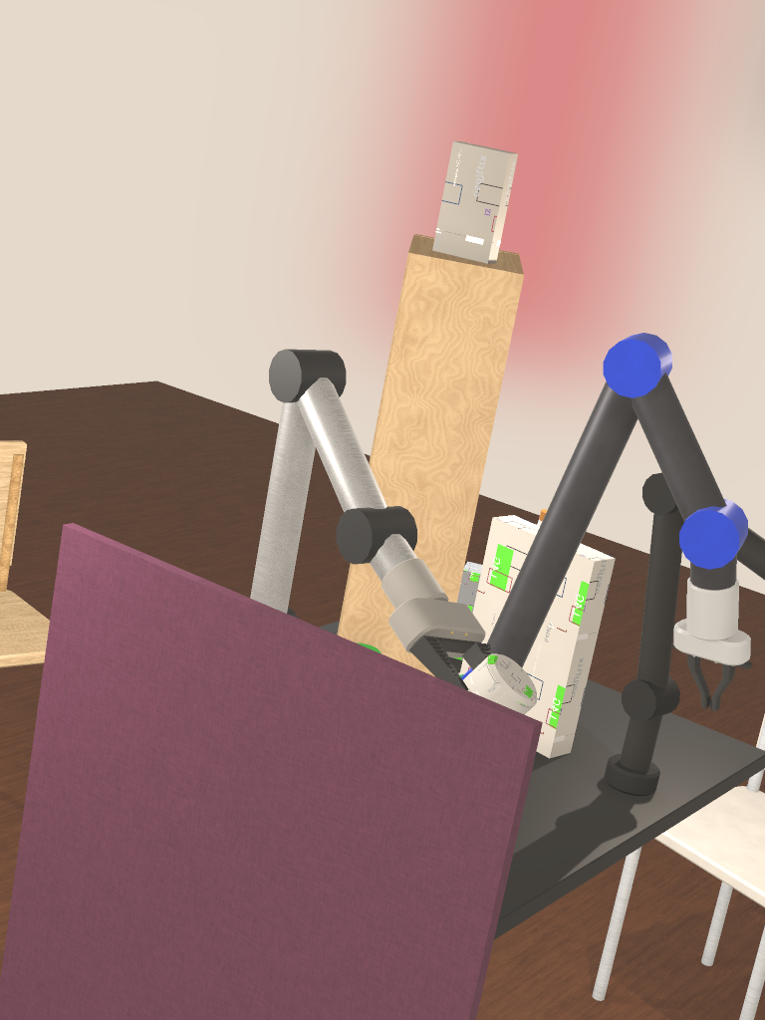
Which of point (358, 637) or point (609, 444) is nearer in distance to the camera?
point (609, 444)

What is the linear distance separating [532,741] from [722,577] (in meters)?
0.413

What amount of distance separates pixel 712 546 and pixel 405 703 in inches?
18.27

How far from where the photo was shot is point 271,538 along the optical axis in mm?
2470

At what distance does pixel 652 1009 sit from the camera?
12.536 feet

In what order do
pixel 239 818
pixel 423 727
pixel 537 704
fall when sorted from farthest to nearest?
1. pixel 537 704
2. pixel 239 818
3. pixel 423 727

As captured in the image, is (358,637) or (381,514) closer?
(381,514)

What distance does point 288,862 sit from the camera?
2251 millimetres

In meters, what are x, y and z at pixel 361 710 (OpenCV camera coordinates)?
(-0.027, 0.254, 2.152)

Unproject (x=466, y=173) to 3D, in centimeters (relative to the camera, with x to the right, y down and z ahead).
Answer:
(12.9, -51.6, 260.7)

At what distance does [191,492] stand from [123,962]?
15.605 feet

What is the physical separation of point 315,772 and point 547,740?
0.558 metres

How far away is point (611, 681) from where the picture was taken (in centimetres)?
584.2

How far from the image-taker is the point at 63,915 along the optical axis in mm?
2514

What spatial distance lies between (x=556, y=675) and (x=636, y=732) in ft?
0.500

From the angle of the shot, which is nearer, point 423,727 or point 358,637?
point 423,727

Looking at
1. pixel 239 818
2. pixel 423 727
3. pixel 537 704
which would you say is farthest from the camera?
pixel 537 704

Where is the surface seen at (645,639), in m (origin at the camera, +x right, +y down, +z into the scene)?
(0.393, 0.194, 2.536)

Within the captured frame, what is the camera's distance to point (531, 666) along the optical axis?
2.659 metres

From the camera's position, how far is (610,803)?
252.6 centimetres

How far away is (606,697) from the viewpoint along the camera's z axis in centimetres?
295.2

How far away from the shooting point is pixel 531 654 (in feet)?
8.717

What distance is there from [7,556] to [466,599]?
5.561 feet
